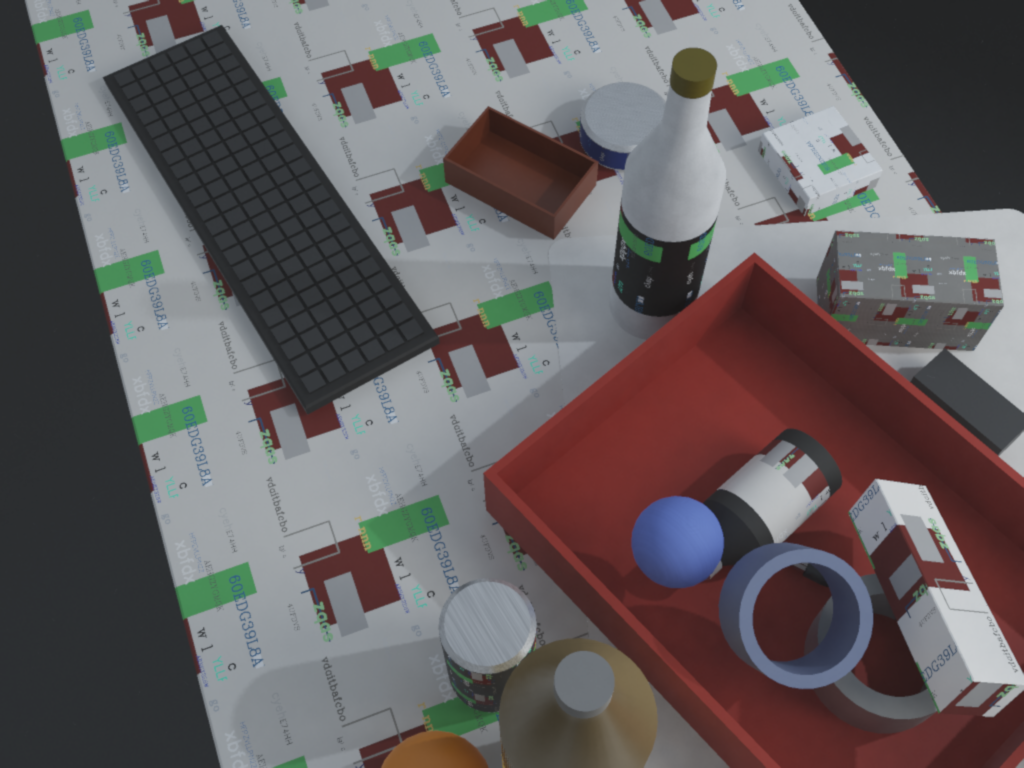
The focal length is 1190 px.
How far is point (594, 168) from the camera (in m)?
1.089
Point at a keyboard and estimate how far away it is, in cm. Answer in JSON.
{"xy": [270, 219], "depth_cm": 108.4}
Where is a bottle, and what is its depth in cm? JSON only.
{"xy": [773, 494], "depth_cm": 90.0}
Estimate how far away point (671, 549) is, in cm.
83.8
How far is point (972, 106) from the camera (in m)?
2.268
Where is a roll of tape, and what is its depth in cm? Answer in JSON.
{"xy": [841, 630], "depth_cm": 83.8}
